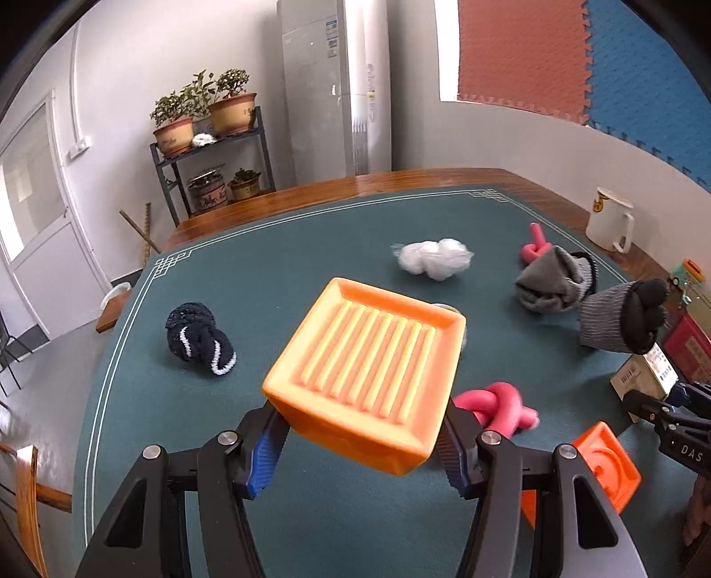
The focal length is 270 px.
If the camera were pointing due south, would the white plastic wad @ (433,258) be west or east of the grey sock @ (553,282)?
east
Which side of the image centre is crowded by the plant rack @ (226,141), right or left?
left
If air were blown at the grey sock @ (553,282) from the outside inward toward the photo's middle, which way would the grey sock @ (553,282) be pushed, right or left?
left
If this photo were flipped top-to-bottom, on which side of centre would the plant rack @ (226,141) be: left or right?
left
